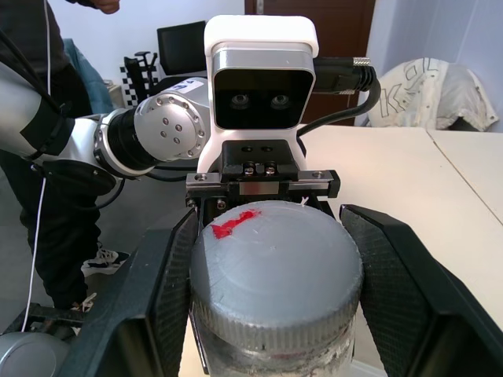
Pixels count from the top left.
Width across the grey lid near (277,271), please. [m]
0.043m
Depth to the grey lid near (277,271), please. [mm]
77mm
